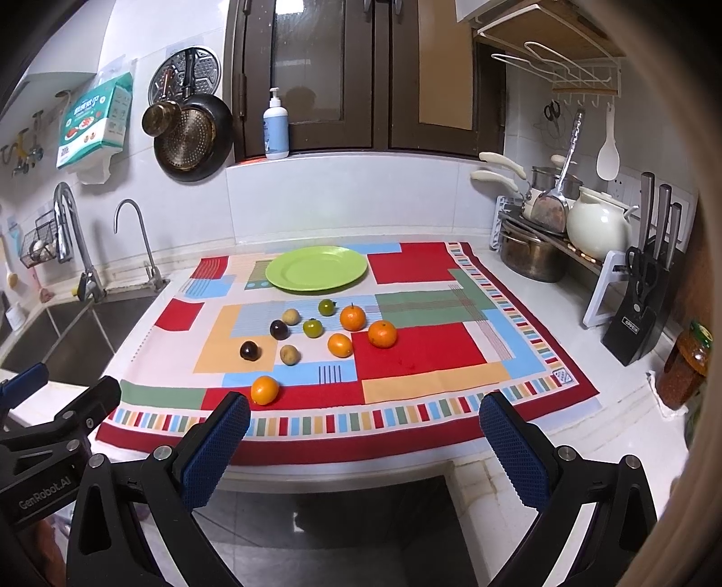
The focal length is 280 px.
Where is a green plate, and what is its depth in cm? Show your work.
Location: (309, 267)
Opposite edges: (266, 272), (367, 264)
Span in pixels = sqrt((367 - 266)^2 + (272 - 264)^2) = 101 px
True span ≈ 21.9 cm
Depth = focal length * true span / span in pixels = 280 * 21.9 / 101 = 60.7 cm
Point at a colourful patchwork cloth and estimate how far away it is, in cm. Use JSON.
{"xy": [467, 341], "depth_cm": 41.0}
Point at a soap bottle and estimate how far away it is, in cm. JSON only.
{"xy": [276, 115], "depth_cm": 50.1}
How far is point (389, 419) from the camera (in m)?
0.296
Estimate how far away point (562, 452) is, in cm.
6.0
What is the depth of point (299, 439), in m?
0.271
